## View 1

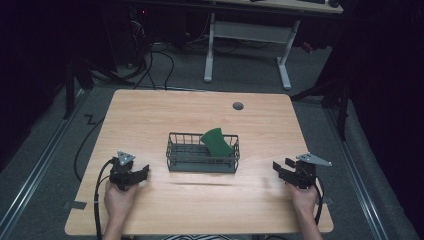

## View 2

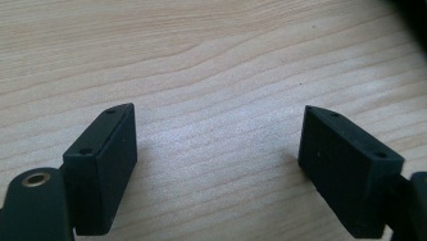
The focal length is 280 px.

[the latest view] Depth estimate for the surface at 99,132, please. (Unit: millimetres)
73
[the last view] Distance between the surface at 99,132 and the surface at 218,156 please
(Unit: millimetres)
50
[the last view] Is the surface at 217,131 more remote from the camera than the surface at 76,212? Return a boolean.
true
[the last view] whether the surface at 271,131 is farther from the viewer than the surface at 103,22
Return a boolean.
false
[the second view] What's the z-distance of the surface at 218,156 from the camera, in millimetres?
110
